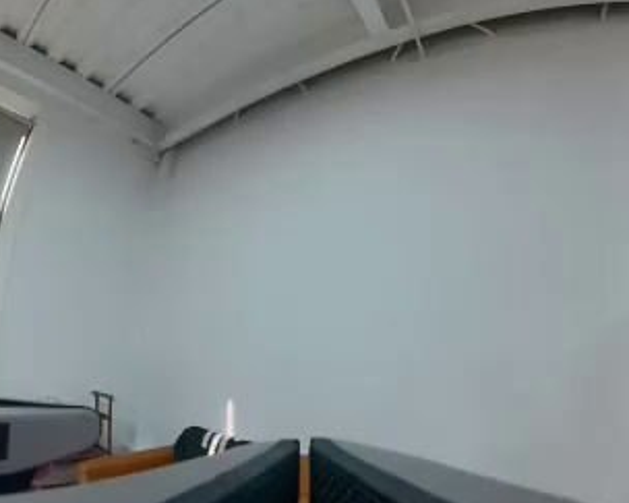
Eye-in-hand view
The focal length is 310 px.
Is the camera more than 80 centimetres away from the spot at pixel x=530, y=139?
Yes.
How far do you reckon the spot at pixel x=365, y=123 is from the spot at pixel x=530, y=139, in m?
I'd say 0.859 metres.
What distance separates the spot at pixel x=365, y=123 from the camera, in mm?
1719 millimetres or so.
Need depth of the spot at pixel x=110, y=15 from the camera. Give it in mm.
Depth: 1485 millimetres.
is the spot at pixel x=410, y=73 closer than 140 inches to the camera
Yes.
